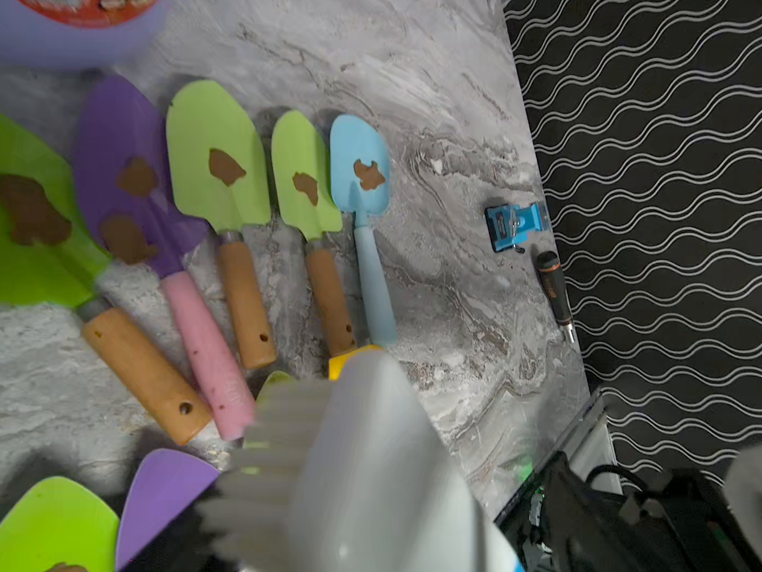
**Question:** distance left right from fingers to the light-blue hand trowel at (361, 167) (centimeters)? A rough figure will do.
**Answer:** 4 centimeters to the left or so.

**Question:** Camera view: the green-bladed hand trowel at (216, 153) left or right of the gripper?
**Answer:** Left, I think.

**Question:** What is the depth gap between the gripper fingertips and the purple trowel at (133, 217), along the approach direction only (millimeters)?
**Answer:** 153 millimeters in the pointing direction.

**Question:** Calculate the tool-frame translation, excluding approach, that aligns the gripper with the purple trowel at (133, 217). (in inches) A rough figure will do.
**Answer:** Move the gripper 6 inches to the left and 1 inch up.

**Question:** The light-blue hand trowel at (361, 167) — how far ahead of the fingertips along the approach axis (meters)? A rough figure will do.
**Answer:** Close to 0.30 meters.

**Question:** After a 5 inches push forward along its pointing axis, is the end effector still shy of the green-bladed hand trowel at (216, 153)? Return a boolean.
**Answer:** True

